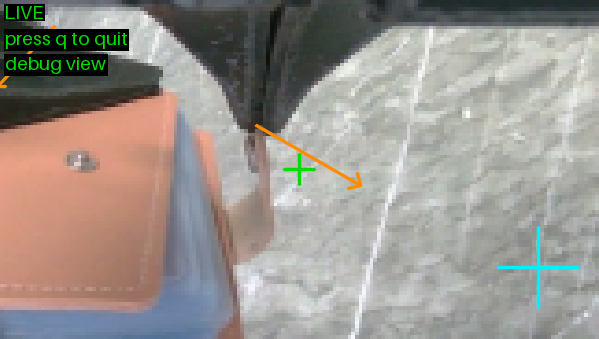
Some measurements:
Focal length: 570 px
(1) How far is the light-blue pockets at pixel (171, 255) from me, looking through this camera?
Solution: 0.135 m
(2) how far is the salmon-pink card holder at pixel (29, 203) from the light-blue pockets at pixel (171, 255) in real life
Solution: 0.038 m
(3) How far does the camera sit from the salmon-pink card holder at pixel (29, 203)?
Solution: 0.133 m
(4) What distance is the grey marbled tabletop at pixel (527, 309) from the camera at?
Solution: 0.264 m
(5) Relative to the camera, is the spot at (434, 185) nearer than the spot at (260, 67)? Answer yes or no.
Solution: No
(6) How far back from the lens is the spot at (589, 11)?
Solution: 0.036 m
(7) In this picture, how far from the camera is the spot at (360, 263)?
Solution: 0.307 m
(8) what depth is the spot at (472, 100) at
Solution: 0.304 m
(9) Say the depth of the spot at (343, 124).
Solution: 0.337 m
